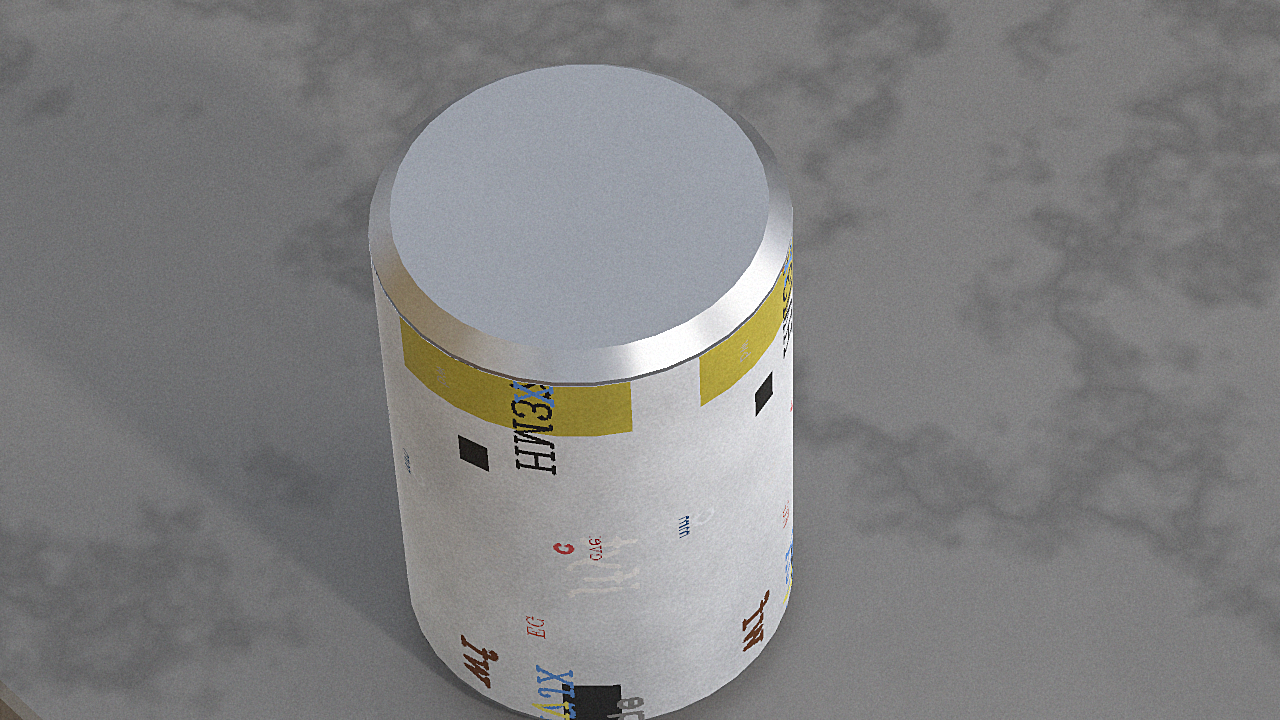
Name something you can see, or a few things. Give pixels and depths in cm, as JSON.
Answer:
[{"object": "can", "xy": [590, 388], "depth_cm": 74.2}]

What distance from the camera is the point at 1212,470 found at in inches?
33.81

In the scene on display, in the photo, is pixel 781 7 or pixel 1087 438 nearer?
pixel 1087 438

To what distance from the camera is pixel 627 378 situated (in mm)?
741

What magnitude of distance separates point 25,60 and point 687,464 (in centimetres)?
23.7

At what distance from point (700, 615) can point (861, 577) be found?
0.054 meters

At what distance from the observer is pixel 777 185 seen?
76.5cm

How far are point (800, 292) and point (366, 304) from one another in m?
0.088

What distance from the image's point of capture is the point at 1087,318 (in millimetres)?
884

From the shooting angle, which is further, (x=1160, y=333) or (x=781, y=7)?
(x=781, y=7)

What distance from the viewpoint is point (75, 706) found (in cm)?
83.1

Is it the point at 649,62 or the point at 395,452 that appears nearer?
the point at 395,452

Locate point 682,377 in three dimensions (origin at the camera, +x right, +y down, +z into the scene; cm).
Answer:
(0.7, 0.3, 74.7)

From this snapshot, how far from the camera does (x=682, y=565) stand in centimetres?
78.7

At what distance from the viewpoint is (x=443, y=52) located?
936 mm

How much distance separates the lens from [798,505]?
856 millimetres

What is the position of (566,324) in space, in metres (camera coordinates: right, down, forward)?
(-0.012, -0.006, 0.744)

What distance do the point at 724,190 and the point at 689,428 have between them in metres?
0.042
